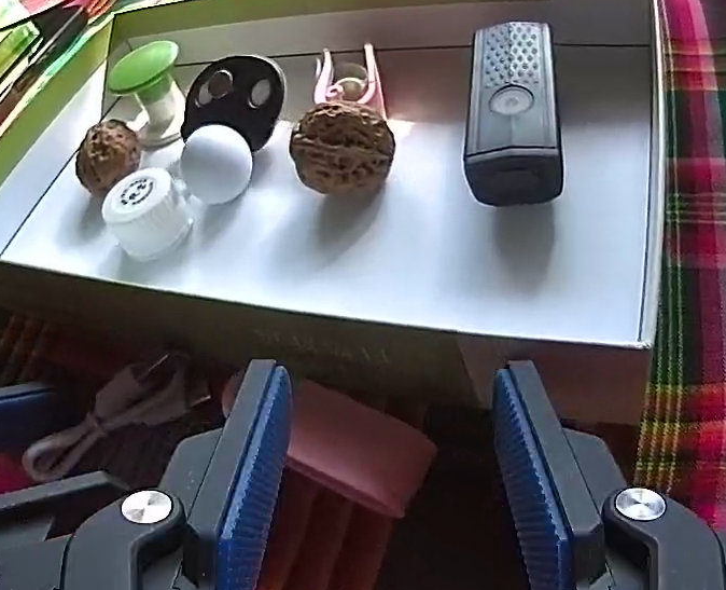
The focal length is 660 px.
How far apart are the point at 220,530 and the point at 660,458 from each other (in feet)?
0.327

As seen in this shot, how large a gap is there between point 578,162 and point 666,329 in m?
0.061

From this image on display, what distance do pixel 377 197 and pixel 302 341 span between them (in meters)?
0.070

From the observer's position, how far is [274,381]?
0.378 feet

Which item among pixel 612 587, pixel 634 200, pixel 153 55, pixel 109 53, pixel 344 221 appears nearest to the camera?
pixel 612 587

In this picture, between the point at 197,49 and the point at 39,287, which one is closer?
the point at 39,287

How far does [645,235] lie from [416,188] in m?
0.071

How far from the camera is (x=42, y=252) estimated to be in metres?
0.238

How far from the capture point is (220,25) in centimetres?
26.6

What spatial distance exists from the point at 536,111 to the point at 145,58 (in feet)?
0.523

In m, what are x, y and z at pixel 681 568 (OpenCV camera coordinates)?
(0.037, 0.033, 0.067)

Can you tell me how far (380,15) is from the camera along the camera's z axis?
237 millimetres

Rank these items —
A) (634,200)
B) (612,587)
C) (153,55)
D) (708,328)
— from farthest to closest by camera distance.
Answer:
1. (153,55)
2. (634,200)
3. (708,328)
4. (612,587)

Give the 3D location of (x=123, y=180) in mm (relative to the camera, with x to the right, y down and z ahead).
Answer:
(-83, -38, 217)

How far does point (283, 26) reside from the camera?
0.256 meters

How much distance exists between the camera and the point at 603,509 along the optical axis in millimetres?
81

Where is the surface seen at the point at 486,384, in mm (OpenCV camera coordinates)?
(26, 19, 140)

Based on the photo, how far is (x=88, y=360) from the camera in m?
0.200

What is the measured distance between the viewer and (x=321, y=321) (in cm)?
13.9

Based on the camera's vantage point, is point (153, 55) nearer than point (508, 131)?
No

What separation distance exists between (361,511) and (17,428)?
10.0cm

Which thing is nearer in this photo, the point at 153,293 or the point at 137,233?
the point at 153,293

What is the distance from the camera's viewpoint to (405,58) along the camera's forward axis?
243mm
